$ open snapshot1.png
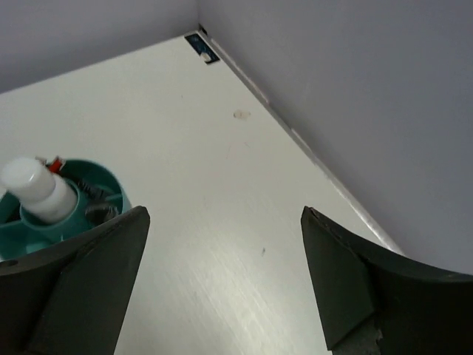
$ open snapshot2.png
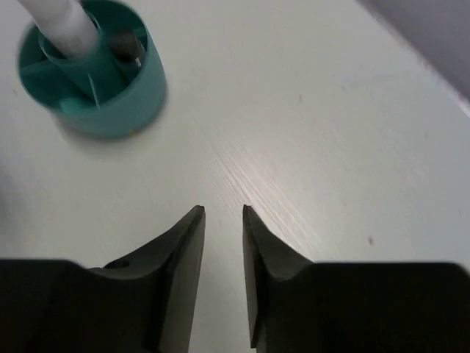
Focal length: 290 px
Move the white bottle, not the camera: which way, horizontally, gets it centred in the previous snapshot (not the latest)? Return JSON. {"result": "right"}
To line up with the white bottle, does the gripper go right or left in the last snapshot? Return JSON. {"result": "left"}
